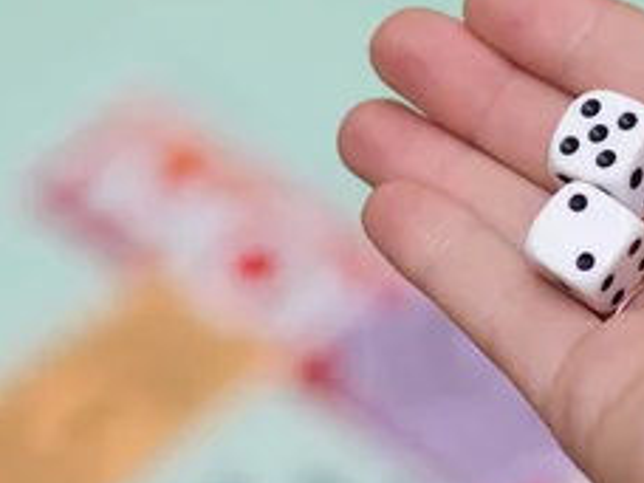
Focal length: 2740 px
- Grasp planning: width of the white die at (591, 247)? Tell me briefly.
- 15 millimetres, roughly.
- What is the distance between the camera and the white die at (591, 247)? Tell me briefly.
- Looks like 408 millimetres.
